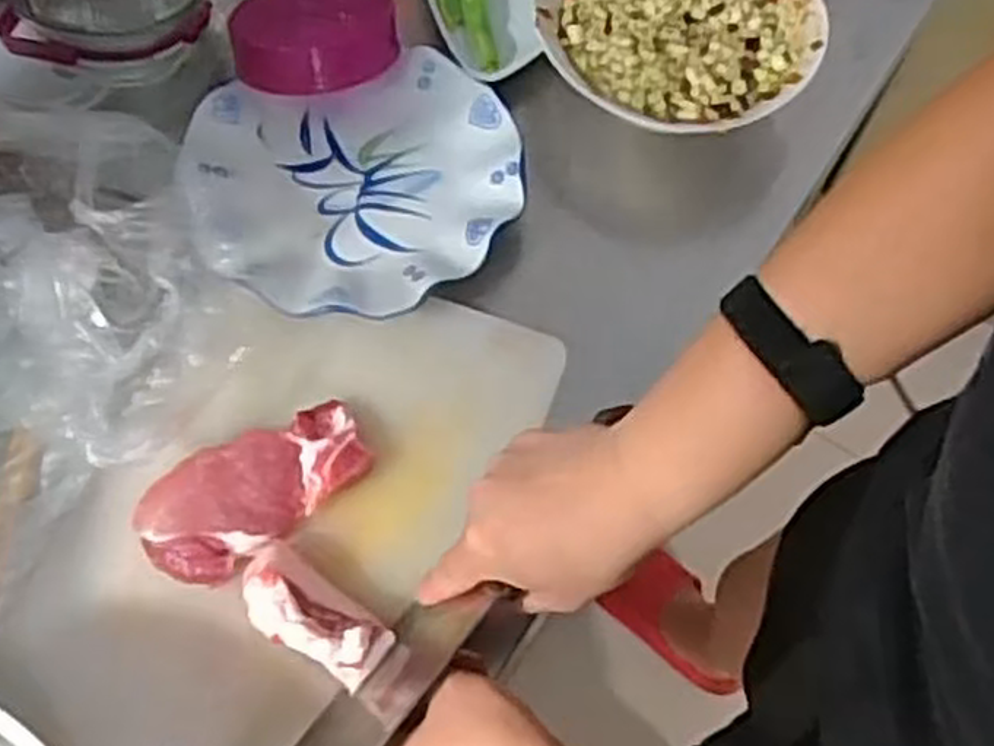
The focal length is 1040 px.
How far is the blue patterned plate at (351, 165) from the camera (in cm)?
69.3
